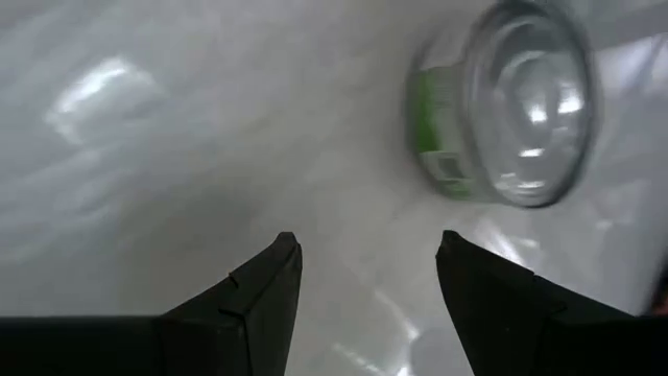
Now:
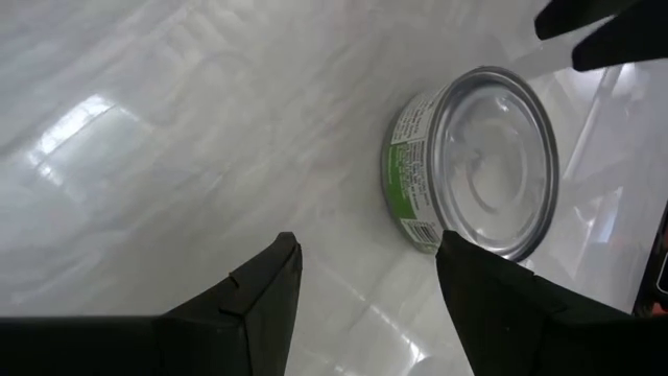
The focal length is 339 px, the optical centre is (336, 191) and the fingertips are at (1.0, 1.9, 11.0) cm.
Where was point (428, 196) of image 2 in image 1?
[457, 125]
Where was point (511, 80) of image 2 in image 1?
[552, 11]
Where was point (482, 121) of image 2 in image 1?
[521, 53]
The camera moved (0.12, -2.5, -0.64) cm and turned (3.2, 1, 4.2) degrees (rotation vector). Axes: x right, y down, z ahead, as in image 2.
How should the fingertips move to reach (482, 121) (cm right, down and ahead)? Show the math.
In image 1: (521, 53)
Lens distortion: small
Corrected for the turn = (521, 53) rotated by (-3.2, -1, -4.2) degrees = (500, 63)
Parallax in y = 63 − 121 = -58 px
Pixels from centre = 63 − 191 = -128 px
Depth = (focal length × move down − pixels from centre × move ahead) / parallax = (339 × (-2.5) − (-128) × (-0.64)) / (-58) = (-847.5 − 81.92) / (-58) = -929.42 / (-58) = 16.0 cm
Right of the camera = (x − centre x) × depth / focal length = (482 − 336) × 16.0 / 339 = 6.9 cm
Down from the camera = (y − centre y) × depth / focal length = (121 − 191) × 16.0 / 339 = -3.3 cm
Offset = (right, down, depth) − fingertips = (6.9, -3.3, 16.0) − (1.0, 1.9, 11.0) = (5.9, -5.2, 5.0) cm
Is that point where the fingertips would close? no
